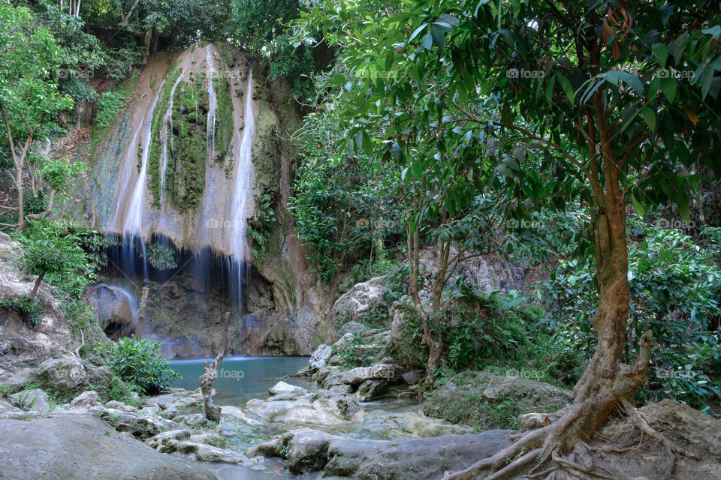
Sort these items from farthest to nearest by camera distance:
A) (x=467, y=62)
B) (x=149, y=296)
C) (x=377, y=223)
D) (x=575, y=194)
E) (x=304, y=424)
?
(x=149, y=296) > (x=377, y=223) > (x=304, y=424) > (x=575, y=194) > (x=467, y=62)

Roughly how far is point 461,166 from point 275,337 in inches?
497

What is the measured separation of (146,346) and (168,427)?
3.60 m

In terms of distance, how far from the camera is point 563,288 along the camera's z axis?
18.5ft

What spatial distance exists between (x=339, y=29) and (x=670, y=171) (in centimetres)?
330

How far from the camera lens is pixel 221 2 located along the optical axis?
1877 cm

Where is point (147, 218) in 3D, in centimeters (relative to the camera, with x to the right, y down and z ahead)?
(-683, -69, 1462)

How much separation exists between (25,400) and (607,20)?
22.1 feet

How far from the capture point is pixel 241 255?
15.2 meters

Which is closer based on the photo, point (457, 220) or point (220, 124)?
point (457, 220)

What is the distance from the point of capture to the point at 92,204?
47.5 feet

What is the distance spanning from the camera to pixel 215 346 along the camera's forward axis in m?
15.6

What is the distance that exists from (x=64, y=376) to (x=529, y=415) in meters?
6.07

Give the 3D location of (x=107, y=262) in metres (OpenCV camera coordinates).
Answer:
(-8.01, 0.73, 14.45)

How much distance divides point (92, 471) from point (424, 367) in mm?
5658

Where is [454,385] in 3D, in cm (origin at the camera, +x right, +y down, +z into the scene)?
(133, 205, 642)

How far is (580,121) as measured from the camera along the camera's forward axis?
9.64ft

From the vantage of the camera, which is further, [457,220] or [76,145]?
[76,145]

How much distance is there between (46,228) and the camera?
7711mm

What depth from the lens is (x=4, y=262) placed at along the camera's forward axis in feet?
25.4

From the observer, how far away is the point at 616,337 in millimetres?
3012

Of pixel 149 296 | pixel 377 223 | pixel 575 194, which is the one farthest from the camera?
pixel 149 296
